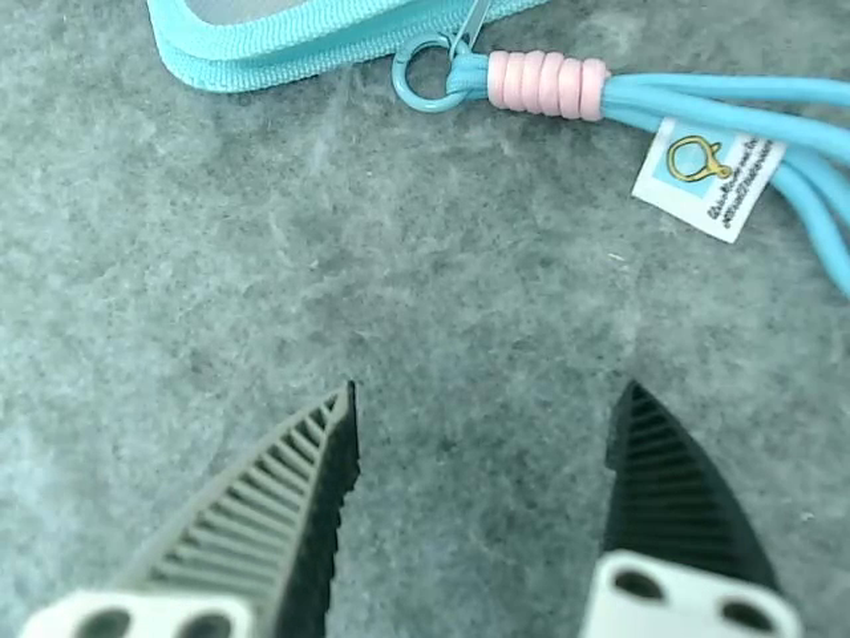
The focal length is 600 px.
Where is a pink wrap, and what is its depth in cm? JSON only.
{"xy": [547, 83], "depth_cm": 14.7}
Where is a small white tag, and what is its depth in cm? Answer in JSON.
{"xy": [704, 162], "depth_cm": 14.7}
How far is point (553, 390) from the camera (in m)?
0.145
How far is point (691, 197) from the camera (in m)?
0.148
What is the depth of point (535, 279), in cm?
15.1
